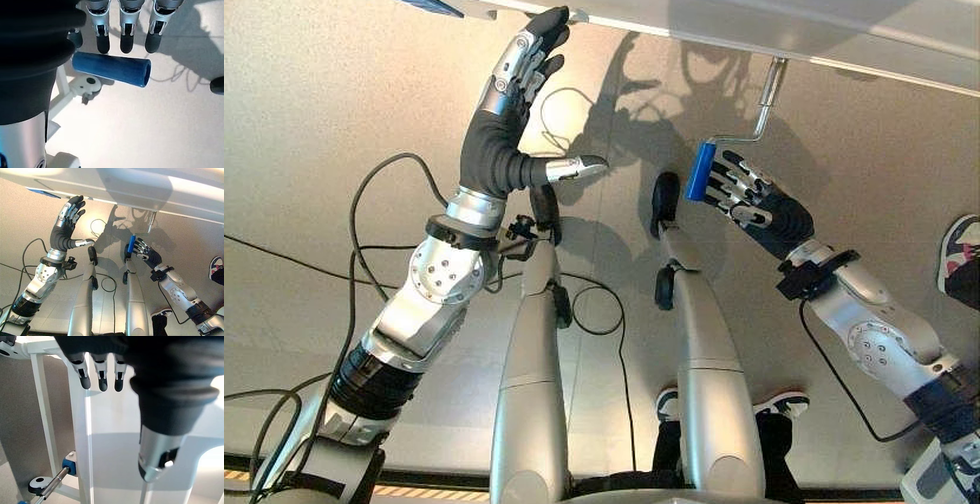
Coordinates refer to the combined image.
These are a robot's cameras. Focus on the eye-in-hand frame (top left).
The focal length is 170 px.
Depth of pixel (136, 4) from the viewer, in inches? 5.8 in
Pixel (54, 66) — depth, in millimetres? 64 mm
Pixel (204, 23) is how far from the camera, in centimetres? 51.8 cm
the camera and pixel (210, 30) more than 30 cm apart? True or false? true
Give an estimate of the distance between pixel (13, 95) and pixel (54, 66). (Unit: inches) 0.8 in
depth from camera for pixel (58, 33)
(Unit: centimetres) 6.2 cm
